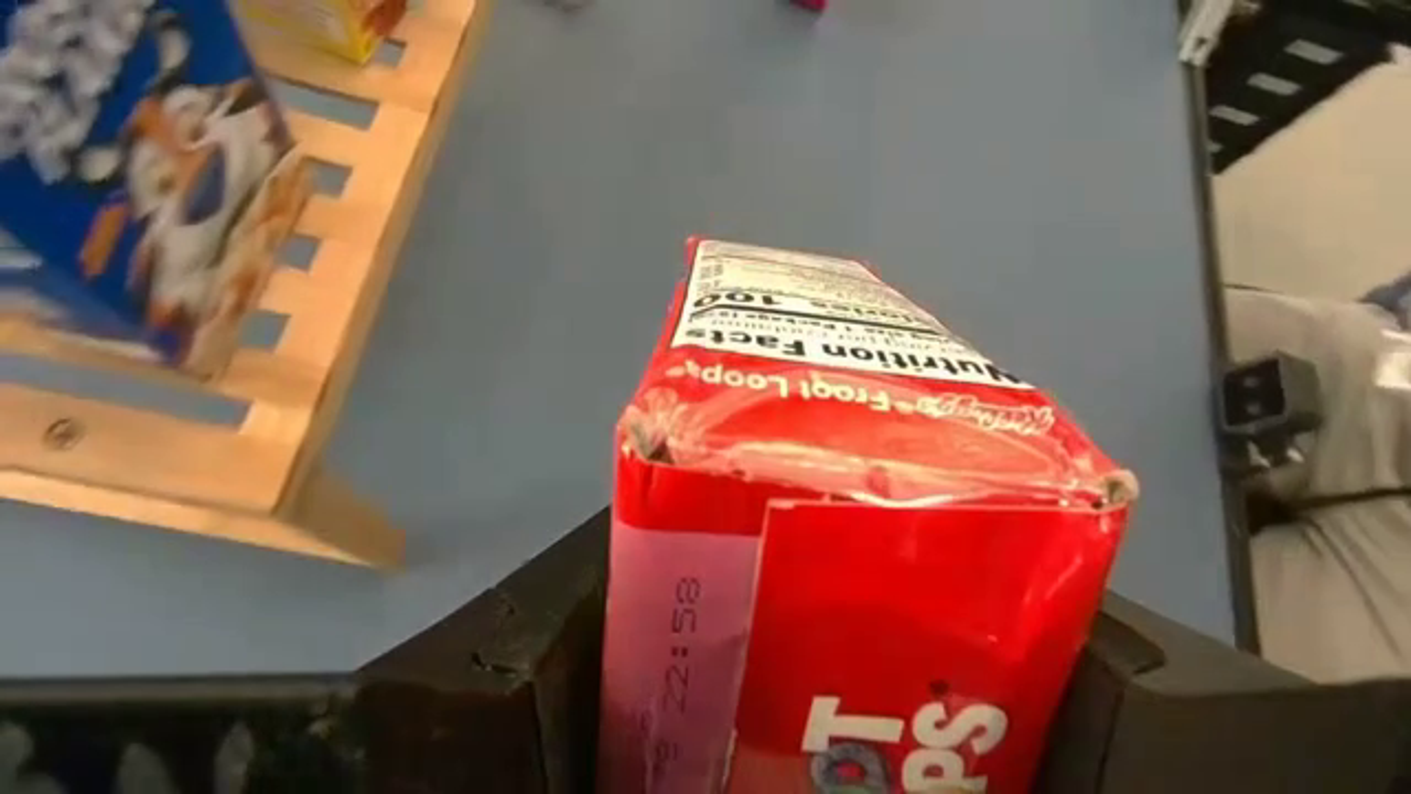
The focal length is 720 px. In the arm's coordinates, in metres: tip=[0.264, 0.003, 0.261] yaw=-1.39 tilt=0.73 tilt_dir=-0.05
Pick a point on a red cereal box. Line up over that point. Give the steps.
Red cereal box: at (869, 503)
Spot straight below the gripper: (777, 528)
Gap right in the picture ~ -0.008 m (as if seen from straight overhead; perspective puts the point's pixel right of the landing spot)
Gap up in the picture ~ -0.008 m (as if seen from straight overhead; perspective puts the point's pixel above the landing spot)
Picture right, in the arm's axes = (cos(yaw), sin(yaw)) = (cos(-1.39), sin(-1.39)) = (0.180, -0.984)
Picture up, in the arm's axes = (-sin(yaw), cos(yaw)) = (0.984, 0.180)
Move = gap right * picture right + gap up * picture up = -0.008 * (0.180, -0.984) + (-0.008) * (0.984, 0.180) = (-0.009, 0.006) m
New position = tip + move = (0.264, 0.003) + (-0.009, 0.006) = (0.255, 0.009) m
Distance to move = sqrt((-0.009)**2 + 0.006**2) = 0.011 m
Lined up to begin with (within 0.02 m)? 0.011 < 0.02, so yes
